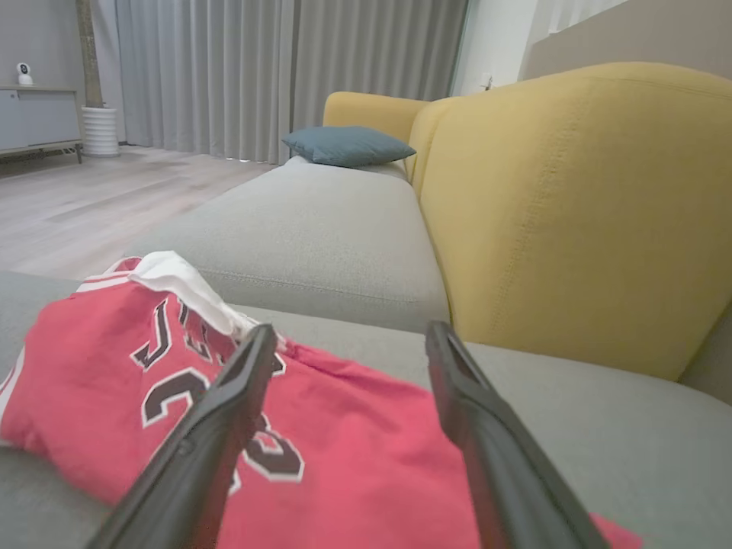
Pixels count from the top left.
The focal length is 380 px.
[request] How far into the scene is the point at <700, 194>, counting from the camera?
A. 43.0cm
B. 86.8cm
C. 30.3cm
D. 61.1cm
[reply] A
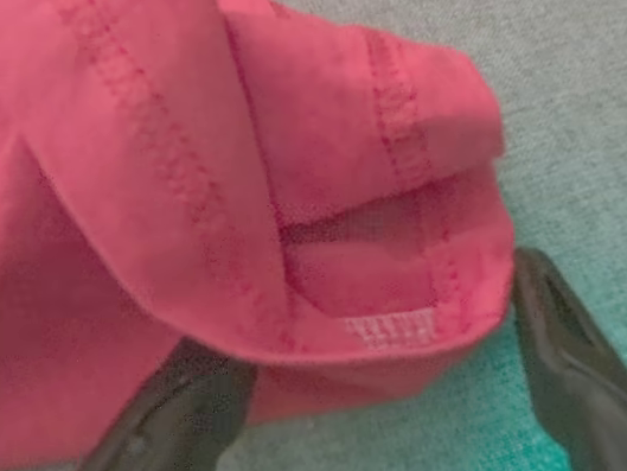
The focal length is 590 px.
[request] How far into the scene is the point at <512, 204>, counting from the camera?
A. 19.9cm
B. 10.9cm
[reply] B
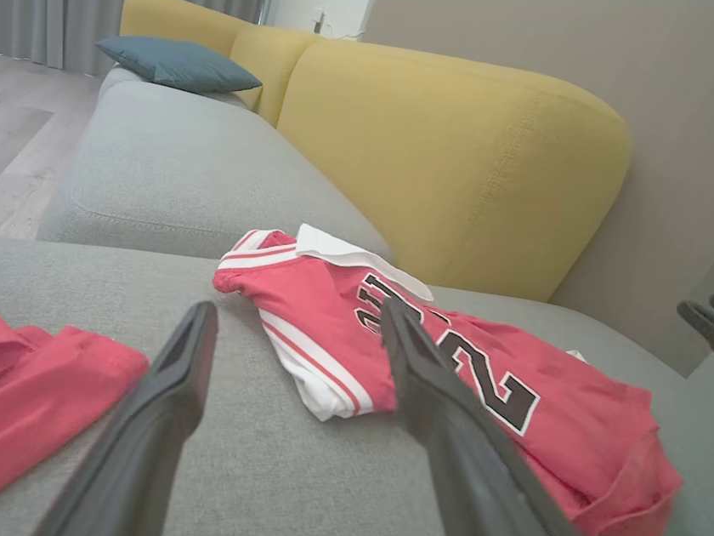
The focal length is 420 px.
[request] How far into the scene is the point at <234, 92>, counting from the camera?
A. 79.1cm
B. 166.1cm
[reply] B
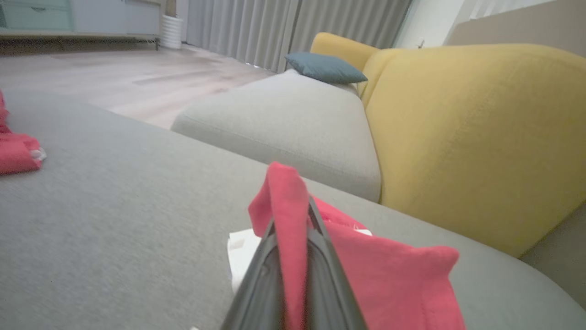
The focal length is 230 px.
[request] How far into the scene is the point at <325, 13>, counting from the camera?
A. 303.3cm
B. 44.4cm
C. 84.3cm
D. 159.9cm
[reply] A
